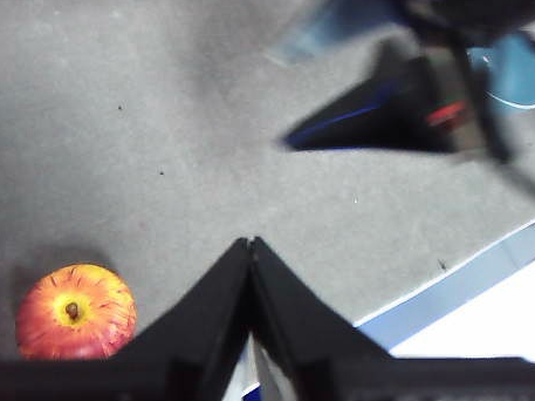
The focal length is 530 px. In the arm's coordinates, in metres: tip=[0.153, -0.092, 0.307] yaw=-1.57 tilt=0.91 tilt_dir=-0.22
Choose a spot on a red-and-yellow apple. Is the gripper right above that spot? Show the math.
Red-and-yellow apple: pixel (77, 311)
Going straight down, the gripper lands at: (139, 398)
Gap right in the image ~ -0.048 m
Gap up in the image ~ 0.044 m
Image right, in the arm's axes = (cos(yaw), sin(yaw)) = (cos(-1.57), sin(-1.57)) = (0.001, -1.000)
Image up, in the arm's axes = (-sin(yaw), cos(yaw)) = (1.000, 0.001)
Move = gap right * image right + gap up * image up = -0.048 * (0.001, -1.000) + 0.044 * (1.000, 0.001) = (0.044, 0.048) m
Target = tip + move = (0.153, -0.092) + (0.044, 0.048) = (0.197, -0.044) m
Length of the move = sqrt(0.044**2 + 0.048**2) = 0.065 m
Lined up (within 0.02 m)? 0.065 >= 0.02, so no
